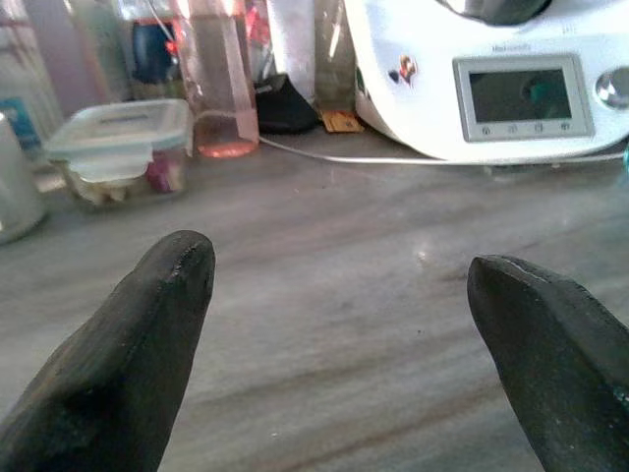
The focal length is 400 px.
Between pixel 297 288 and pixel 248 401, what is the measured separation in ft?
0.263

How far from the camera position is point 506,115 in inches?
14.74

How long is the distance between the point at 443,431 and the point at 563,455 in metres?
0.100

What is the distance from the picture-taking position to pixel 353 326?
210 mm

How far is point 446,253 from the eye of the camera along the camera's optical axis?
10.51 inches

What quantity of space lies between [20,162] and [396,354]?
0.962ft

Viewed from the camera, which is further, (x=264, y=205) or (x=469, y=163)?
(x=469, y=163)

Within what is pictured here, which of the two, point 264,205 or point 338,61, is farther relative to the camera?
point 338,61

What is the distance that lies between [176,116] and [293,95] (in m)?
0.172

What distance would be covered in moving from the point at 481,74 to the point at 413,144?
9.2cm

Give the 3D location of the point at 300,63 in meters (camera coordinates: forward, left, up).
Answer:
(0.520, 0.023, 0.224)

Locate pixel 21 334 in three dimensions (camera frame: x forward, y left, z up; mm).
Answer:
(223, 166, -56)

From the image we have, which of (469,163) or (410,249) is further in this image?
(469,163)

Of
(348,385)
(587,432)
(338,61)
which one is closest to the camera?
(587,432)

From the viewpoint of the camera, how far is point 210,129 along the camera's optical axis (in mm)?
448

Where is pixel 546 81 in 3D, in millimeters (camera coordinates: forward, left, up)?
(381, -220, 148)

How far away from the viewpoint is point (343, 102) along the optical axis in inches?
21.62

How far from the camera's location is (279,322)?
217 mm

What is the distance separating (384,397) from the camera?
0.173 metres

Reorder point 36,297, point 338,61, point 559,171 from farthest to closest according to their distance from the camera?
point 338,61, point 559,171, point 36,297

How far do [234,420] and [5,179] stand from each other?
254 millimetres

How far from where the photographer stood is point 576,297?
0.072 m

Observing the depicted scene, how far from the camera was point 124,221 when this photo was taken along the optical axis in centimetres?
33.0
